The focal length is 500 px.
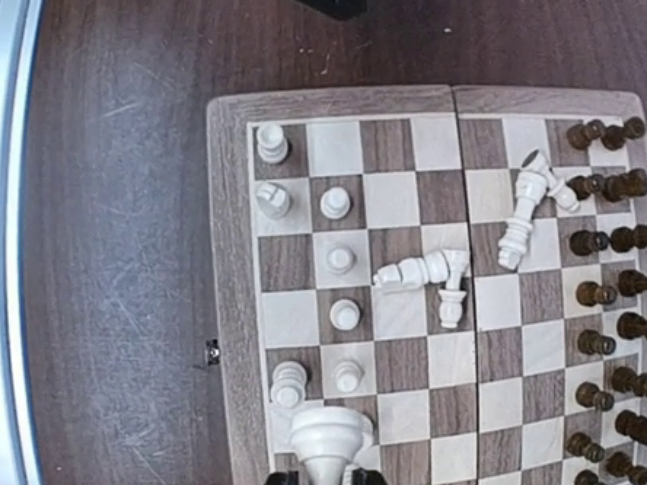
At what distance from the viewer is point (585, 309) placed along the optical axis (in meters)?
0.27

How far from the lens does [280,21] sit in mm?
299

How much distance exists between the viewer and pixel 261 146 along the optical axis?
0.854ft

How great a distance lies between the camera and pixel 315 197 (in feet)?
0.88

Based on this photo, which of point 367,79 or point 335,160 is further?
point 367,79

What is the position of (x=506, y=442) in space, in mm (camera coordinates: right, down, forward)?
(109, 119, 266)

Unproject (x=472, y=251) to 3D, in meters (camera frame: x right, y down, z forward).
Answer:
(0.084, 0.005, 0.271)

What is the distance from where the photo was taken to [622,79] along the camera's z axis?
0.31 m

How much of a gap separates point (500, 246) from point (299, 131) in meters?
0.13

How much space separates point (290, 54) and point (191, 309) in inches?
6.69

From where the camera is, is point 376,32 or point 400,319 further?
point 376,32

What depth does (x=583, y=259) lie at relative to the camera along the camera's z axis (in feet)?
0.90

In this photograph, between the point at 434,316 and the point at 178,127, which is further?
the point at 178,127

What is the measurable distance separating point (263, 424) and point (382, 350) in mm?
78

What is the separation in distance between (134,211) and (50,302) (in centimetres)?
8.2

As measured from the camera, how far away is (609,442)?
0.885 ft

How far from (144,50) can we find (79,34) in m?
0.05

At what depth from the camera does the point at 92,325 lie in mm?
283

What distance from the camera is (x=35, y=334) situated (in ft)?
0.92

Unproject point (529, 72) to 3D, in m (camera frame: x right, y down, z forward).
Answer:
(0.142, -0.116, 0.306)

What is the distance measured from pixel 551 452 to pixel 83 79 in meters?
0.39
